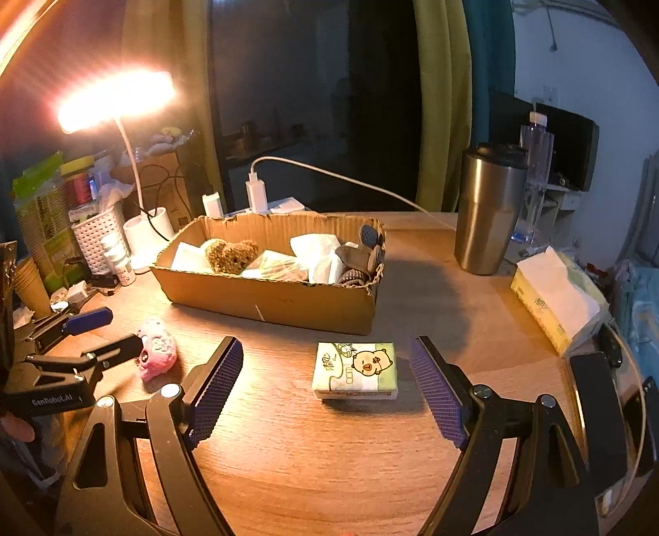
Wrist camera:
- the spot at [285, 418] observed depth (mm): 175
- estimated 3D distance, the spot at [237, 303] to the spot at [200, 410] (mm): 186
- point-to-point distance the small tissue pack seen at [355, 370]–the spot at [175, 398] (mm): 141
